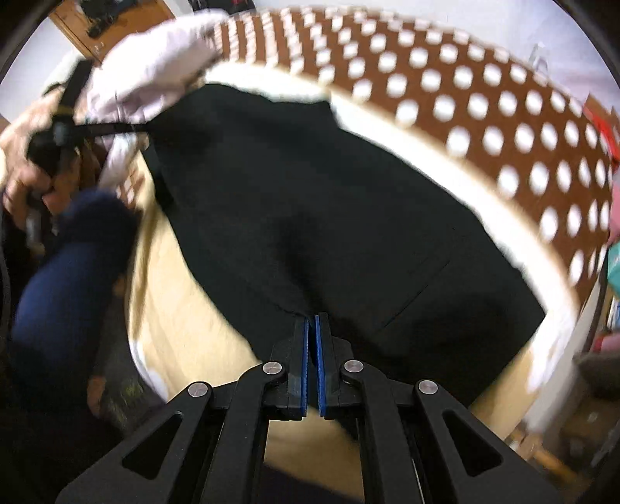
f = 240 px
Q1. Where along the depth axis is pixel (427, 149), counting from the camera in centimeters?
A1. 19.4

Q2. what is distance of pixel (134, 144) to the camera
Use centimeters.
A2. 35.6

Q3. For this image, determine the depth of pixel (273, 107). Use centimeters.
A3. 25.3

Q4. Where along the depth axis is pixel (151, 169), counting from the camera in centimeters?
A4. 32.6

